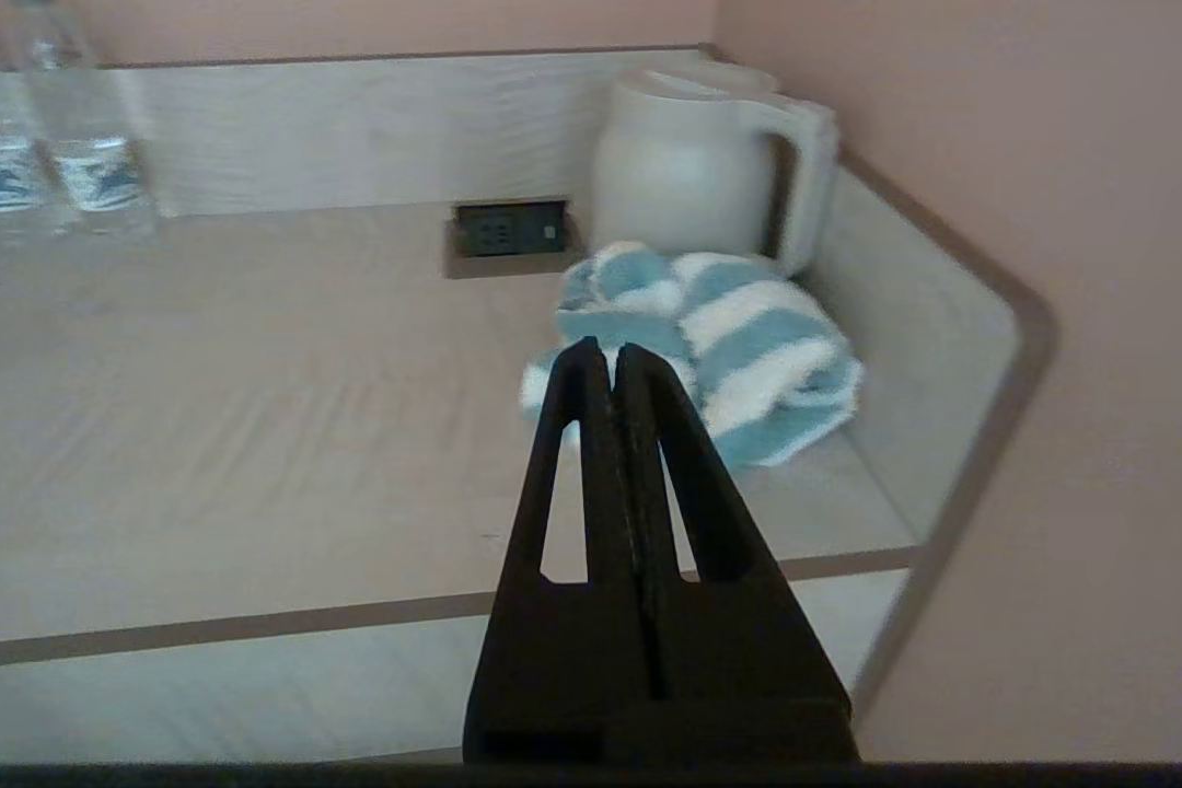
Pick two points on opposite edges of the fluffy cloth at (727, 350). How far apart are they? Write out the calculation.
Physical size ≈ 20.0 cm
Edge pixels: (595, 255), (834, 427)
Apparent size = √((834 - 595)² + (427 - 255)²) = 294 px
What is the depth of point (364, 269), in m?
0.692
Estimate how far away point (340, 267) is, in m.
0.696
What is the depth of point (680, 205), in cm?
51.4
